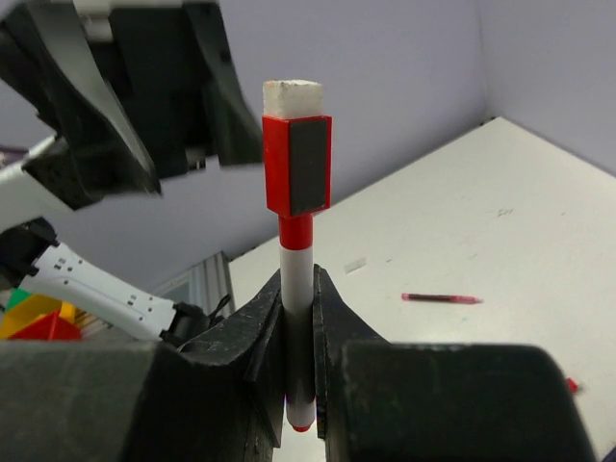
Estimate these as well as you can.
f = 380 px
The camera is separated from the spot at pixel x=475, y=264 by 0.610 meters.
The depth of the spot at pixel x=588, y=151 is 0.653 meters.
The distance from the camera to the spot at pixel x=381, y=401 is 0.031 meters.
